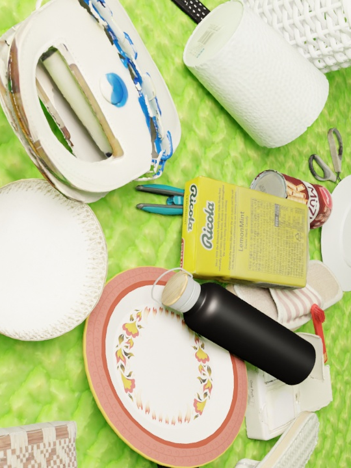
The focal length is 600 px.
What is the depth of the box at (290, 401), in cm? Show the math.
Edges: (318, 336), (249, 438)
Physical size ≈ 17.6 cm
Size in the image = √((318 − 249)² + (438 − 336)²) = 123 px
Depth = focal length × physical size / size in the image = 600 × 17.6 / 123 = 85.9 cm
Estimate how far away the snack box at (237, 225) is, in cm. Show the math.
Edges: (181, 230), (309, 230)
Physical size ≈ 16.2 cm
Size in the image = 309 − 181 = 128 px
Depth = focal length × physical size / size in the image = 600 × 16.2 / 128 = 75.9 cm
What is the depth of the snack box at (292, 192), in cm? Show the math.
Edges: (260, 172), (328, 218)
Physical size ≈ 12.2 cm
Size in the image = √((328 − 260)² + (218 − 172)²) = 82 px
Depth = focal length × physical size / size in the image = 600 × 12.2 / 82 = 89.3 cm
